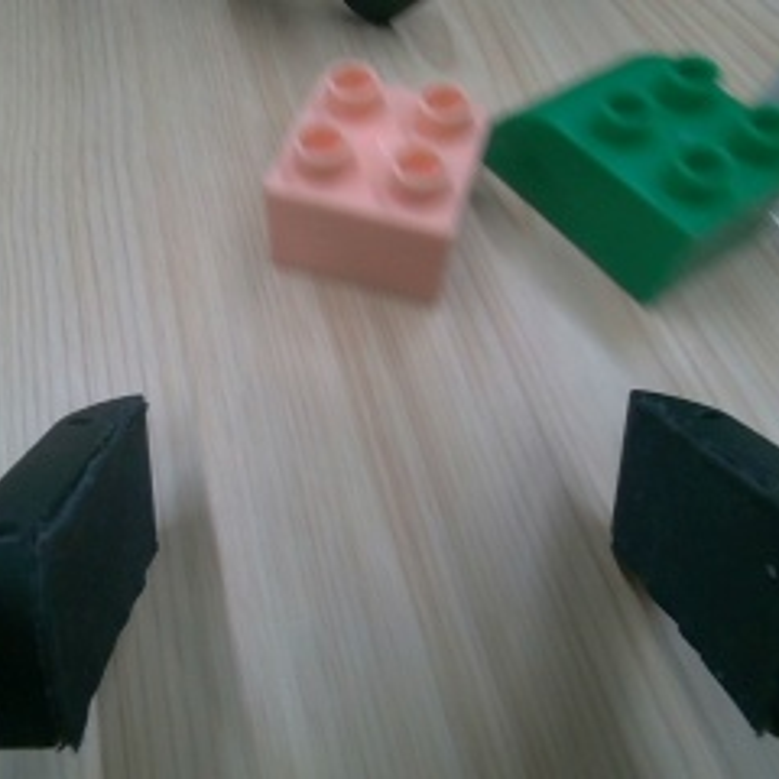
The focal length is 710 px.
Input: How wide must the gripper open to fit around the orange brick (mm)?
Output: 32
Input: What's the camera's distance to the orange brick (mm)?
Output: 113
